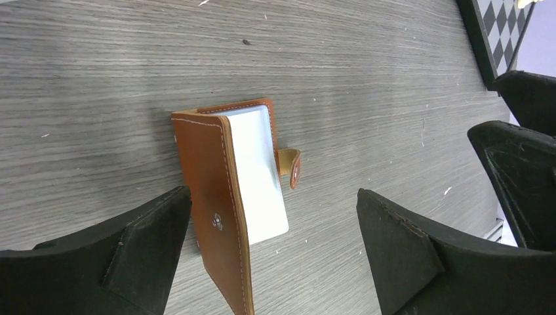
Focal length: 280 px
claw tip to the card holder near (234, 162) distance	3.4 centimetres
